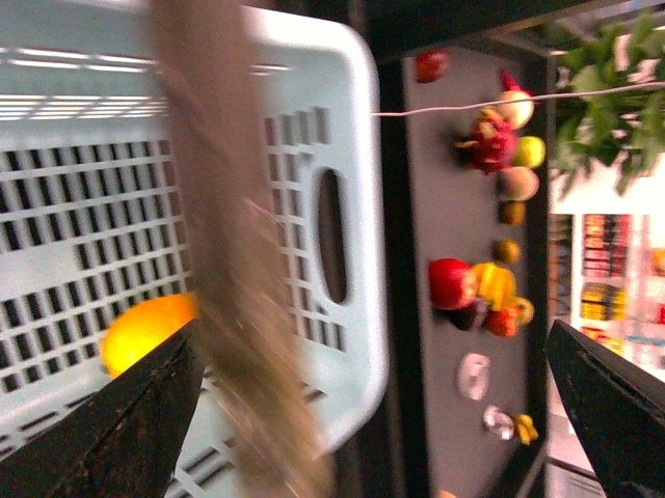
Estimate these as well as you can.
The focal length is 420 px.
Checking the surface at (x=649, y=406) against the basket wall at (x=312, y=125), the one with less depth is the surface at (x=649, y=406).
